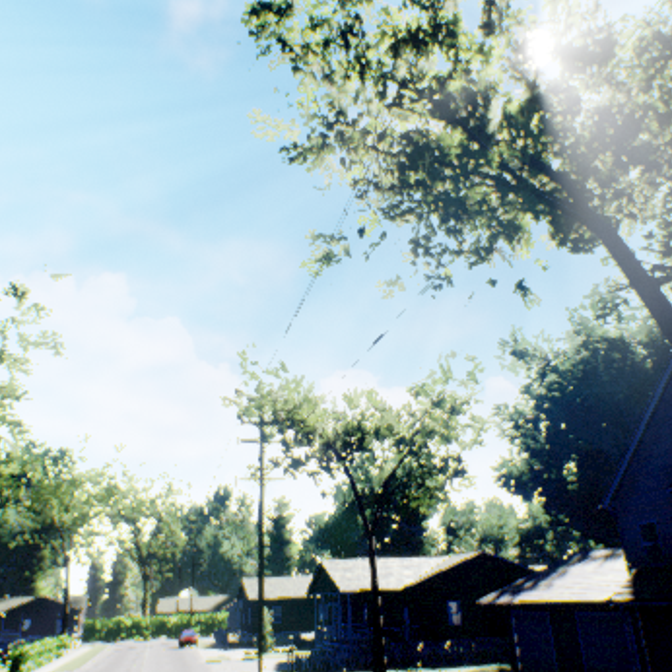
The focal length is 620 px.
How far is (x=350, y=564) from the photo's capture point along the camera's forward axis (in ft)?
151

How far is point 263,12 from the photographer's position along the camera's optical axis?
1230 centimetres

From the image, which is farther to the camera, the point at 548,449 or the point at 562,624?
the point at 548,449

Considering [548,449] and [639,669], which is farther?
[548,449]

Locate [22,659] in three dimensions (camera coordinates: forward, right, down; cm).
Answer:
(4435, -2211, 2285)

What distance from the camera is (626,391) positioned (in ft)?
172

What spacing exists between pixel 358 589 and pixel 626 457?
2361cm

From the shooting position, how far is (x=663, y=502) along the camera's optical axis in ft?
72.0

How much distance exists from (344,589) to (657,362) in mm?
31625

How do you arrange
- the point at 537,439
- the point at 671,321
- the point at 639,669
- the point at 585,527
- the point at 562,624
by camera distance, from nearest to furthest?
the point at 671,321 < the point at 639,669 < the point at 562,624 < the point at 585,527 < the point at 537,439

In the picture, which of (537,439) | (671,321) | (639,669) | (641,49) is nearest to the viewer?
(671,321)

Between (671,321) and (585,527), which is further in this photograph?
(585,527)

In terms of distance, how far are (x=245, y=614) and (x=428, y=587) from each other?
36.0 meters

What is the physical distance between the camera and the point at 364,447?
1609 inches

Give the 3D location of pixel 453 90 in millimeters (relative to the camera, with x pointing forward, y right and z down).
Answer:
(9778, 1865, -3879)

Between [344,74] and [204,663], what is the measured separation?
151ft

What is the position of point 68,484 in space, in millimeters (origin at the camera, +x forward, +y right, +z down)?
(70417, -29920, 16692)

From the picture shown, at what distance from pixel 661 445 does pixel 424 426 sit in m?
17.8

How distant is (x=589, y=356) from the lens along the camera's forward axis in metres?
54.4

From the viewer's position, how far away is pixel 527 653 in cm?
2959

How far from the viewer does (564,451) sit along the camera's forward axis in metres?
54.5

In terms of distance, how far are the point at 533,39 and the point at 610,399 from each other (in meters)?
47.8

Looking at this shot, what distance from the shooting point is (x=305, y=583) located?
232ft
